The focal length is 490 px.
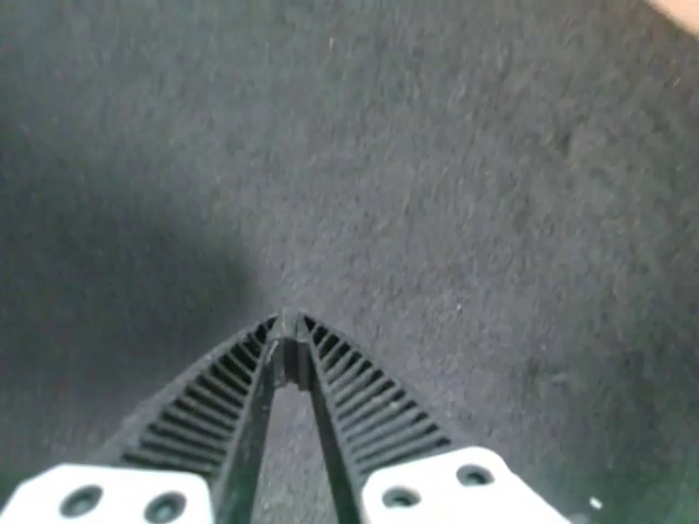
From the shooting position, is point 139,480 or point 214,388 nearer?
point 139,480

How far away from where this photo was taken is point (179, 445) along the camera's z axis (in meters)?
0.084

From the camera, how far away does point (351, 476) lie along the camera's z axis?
8.1 centimetres

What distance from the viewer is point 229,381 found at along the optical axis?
0.102 meters

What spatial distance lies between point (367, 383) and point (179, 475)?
4.1cm

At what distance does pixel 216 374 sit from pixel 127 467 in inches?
1.08

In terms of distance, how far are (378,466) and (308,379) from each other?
0.038 m

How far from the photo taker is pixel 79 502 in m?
0.072

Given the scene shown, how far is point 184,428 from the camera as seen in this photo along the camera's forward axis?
0.088 m

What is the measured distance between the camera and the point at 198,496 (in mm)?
71

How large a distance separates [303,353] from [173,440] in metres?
0.039

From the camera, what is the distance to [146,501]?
0.069m

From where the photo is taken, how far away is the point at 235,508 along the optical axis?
85 mm

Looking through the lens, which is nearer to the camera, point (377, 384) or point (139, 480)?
point (139, 480)

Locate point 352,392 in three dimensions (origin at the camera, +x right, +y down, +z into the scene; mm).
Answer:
(0, 27, 100)

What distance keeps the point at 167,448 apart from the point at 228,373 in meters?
0.022

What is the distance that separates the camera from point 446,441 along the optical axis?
0.087m

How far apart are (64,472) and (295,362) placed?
0.187ft

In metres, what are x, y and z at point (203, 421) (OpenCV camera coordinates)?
(-0.027, 0.030, 0.090)

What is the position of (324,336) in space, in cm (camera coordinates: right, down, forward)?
(-0.6, 1.8, 11.7)
